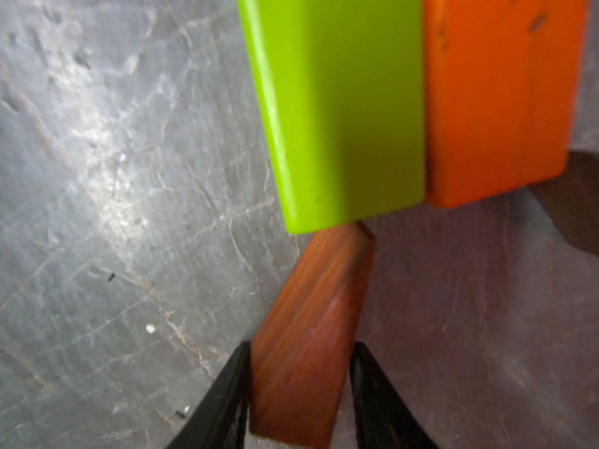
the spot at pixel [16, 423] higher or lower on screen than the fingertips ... Lower.
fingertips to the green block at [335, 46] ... 9.3cm.
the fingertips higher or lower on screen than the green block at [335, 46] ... Lower.
